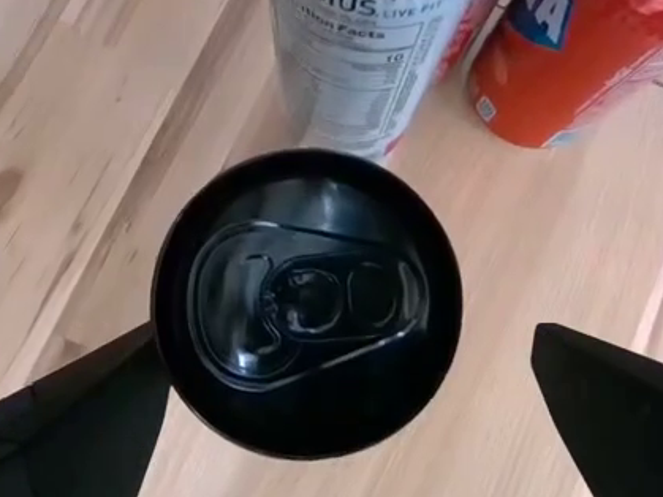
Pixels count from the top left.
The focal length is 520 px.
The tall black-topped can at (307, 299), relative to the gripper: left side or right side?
left
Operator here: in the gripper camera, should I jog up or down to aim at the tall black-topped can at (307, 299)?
up
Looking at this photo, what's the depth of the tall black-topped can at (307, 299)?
0.104 metres
